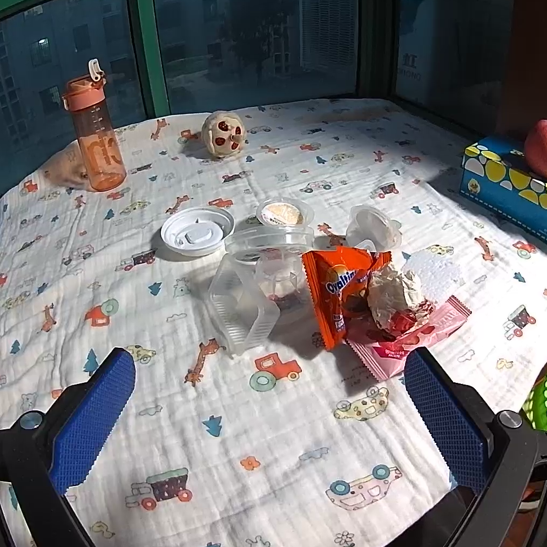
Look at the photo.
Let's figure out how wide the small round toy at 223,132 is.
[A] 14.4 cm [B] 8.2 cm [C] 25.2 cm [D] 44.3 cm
[B] 8.2 cm
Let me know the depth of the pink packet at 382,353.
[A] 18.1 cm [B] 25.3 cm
[B] 25.3 cm
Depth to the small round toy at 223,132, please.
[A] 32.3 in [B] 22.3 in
[B] 22.3 in
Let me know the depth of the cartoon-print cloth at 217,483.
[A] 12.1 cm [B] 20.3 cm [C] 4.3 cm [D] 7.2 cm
[B] 20.3 cm
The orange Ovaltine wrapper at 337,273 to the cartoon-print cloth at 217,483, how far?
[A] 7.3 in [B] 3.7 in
[A] 7.3 in
